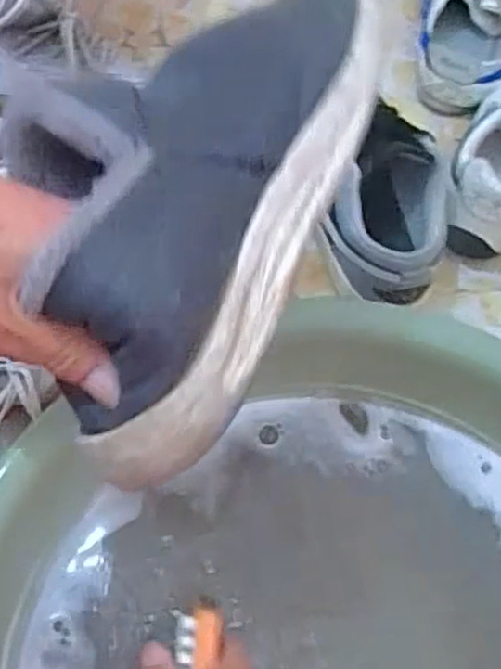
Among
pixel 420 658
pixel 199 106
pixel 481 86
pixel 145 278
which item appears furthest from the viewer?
pixel 481 86

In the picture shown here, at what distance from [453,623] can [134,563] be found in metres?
0.203

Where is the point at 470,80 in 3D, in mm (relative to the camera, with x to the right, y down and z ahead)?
(215, -248, 703)

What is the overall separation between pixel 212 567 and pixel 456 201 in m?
0.365

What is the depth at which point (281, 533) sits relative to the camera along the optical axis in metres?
0.474

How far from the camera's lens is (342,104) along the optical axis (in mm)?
310

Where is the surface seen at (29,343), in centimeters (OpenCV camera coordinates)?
(-8.1, 0.3, 25.9)

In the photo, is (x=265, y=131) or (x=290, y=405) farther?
(x=290, y=405)

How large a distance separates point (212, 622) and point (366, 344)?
195 millimetres

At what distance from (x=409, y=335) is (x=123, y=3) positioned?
53.1cm

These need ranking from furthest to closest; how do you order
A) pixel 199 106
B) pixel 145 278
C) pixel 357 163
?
pixel 357 163 → pixel 199 106 → pixel 145 278

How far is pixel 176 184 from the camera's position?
0.871ft

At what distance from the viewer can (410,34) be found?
2.503 ft

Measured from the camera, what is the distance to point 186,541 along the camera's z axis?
0.469m

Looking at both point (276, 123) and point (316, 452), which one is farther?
point (316, 452)

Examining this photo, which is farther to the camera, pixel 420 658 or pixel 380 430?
pixel 380 430

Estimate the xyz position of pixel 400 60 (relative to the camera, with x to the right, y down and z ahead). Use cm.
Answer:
(15.5, -28.4, 74.4)

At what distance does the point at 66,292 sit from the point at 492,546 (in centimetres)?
35.3

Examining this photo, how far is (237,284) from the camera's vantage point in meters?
0.273

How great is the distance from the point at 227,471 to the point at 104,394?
22.5cm

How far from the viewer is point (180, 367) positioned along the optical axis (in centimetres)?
25.3

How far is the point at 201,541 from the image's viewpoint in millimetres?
470

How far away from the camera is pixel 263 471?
487mm
